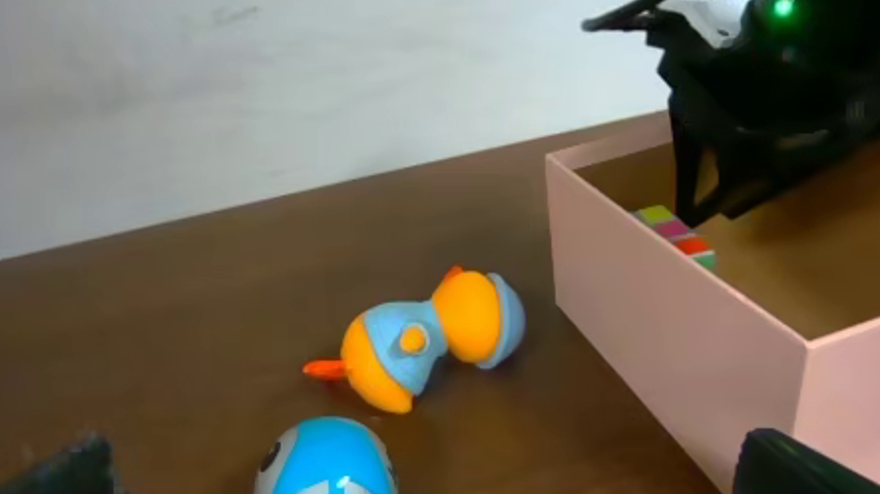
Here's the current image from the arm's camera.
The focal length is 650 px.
Operator: Would the blue ball toy at 323,483 remain out ahead of the end effector after it moves 2 inches forward? (Y/N)
Robot: Y.
Operator: Please tell me how far I should go up or down in the end effector's frame to center on the blue ball toy at 323,483. Round it.
Robot: Down 5 inches.
Operator: Robot, is the orange-and-blue duck toy at 464,325 under 4 inches from your finger tips? (Y/N)
Robot: N.
Operator: The blue ball toy at 323,483, relative to the gripper: left side or right side?
Robot: Left.
